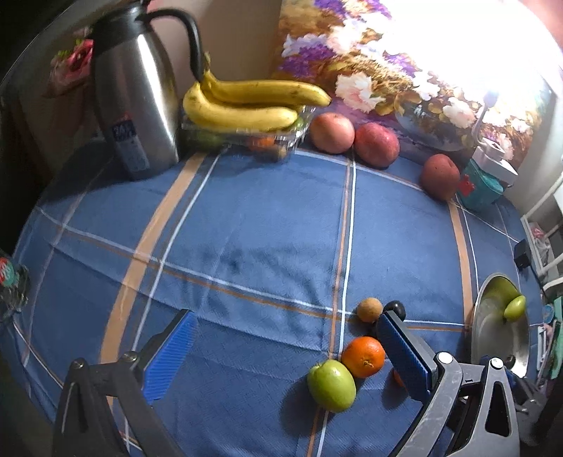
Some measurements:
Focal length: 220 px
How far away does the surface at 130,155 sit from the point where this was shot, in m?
0.223
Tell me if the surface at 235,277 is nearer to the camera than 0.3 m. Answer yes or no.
yes
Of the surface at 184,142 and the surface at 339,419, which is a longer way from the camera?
surface at 184,142
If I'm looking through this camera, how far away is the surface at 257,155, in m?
0.295
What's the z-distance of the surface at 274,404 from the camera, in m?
0.159
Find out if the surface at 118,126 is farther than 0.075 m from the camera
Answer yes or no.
yes
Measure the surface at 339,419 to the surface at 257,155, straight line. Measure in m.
0.344
